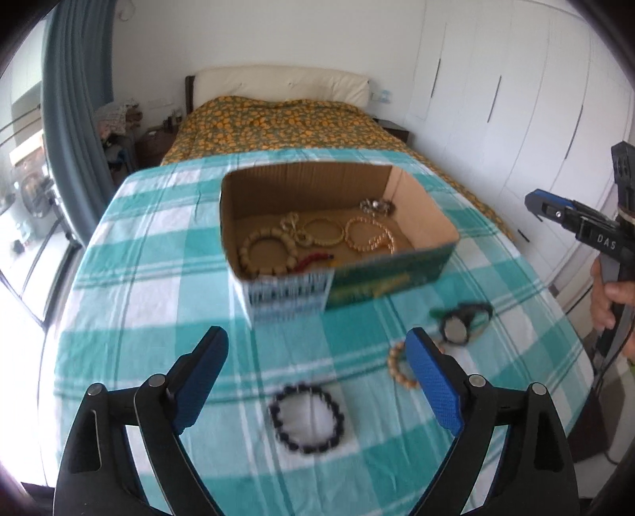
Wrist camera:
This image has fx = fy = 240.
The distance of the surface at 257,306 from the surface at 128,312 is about 0.182 m.
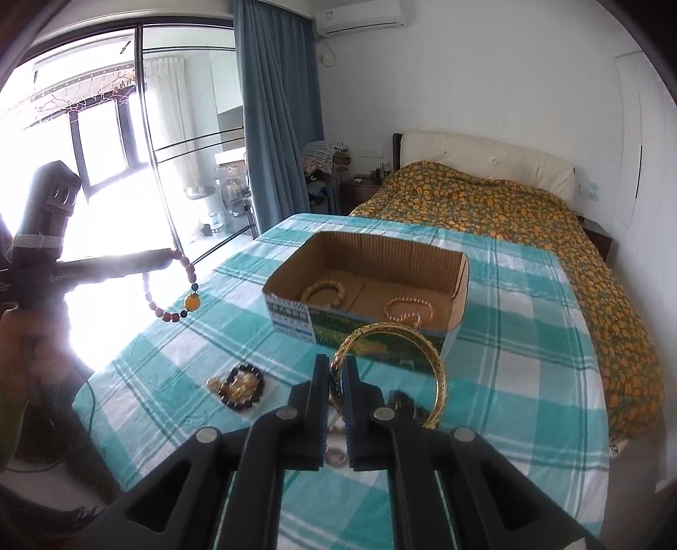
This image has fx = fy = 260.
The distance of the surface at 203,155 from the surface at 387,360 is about 3.249 m.
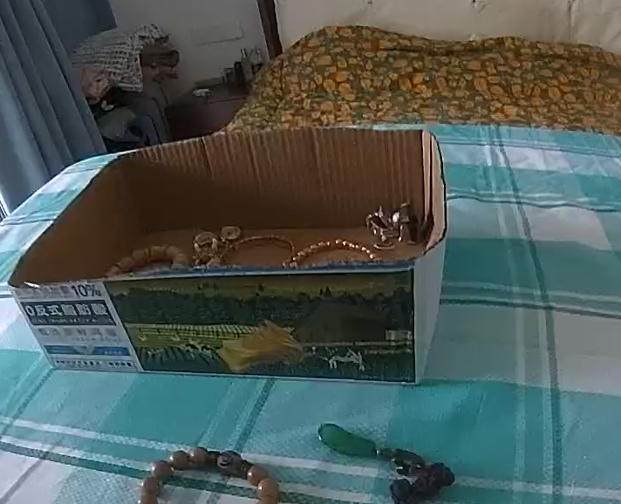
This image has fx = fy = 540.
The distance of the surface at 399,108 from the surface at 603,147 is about 1.201 m.
